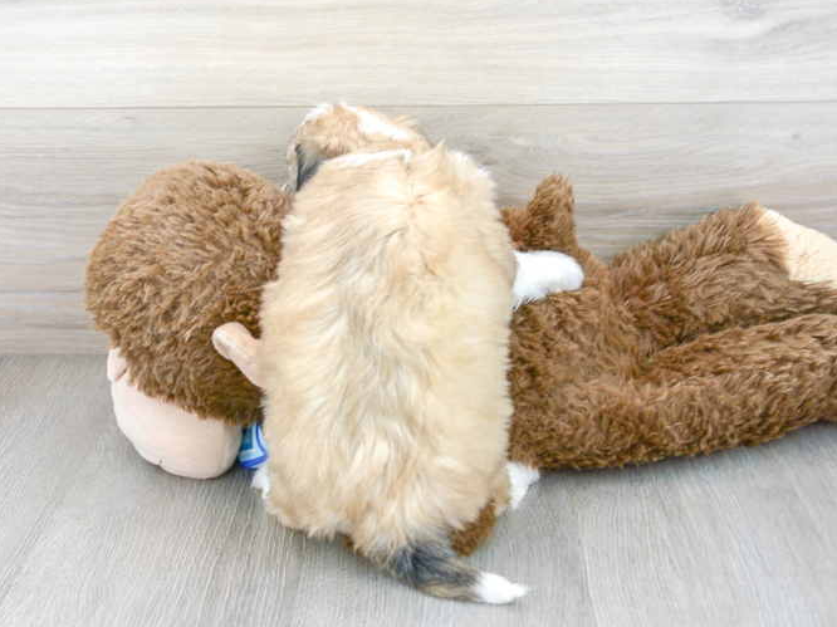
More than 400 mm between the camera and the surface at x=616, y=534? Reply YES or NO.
YES
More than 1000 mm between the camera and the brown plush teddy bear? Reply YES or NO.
NO
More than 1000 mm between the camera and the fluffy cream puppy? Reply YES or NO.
NO
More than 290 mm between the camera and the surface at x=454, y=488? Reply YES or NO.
YES
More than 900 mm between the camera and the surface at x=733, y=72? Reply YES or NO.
NO
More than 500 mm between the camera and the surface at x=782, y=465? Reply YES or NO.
YES
